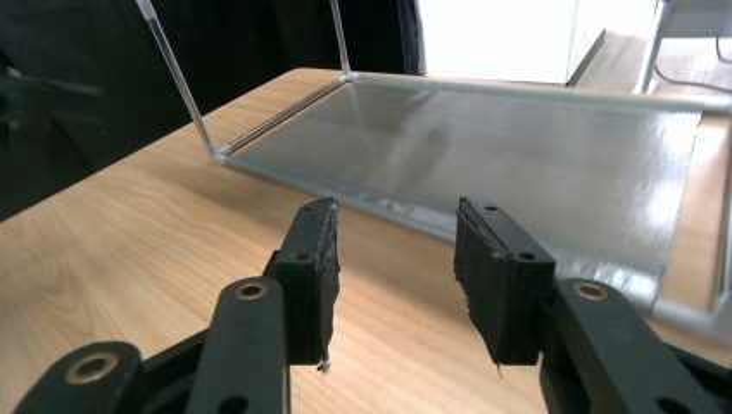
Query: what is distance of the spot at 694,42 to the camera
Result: 187.4 cm
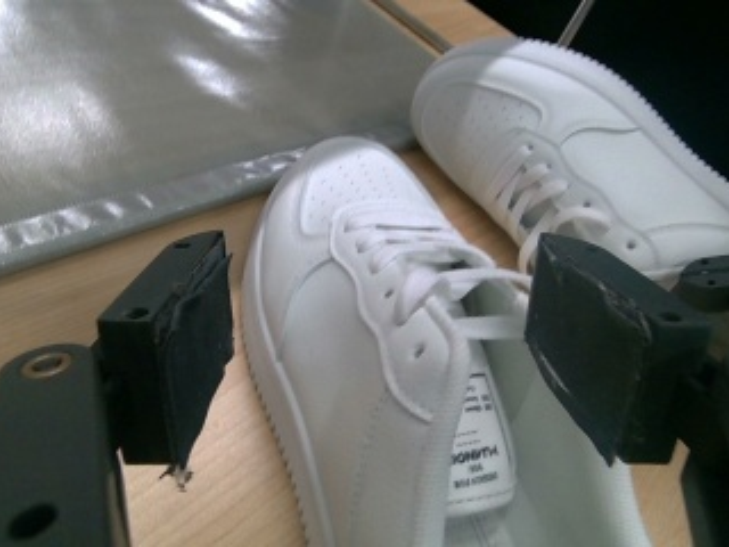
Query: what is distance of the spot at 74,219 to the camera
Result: 24.3 cm
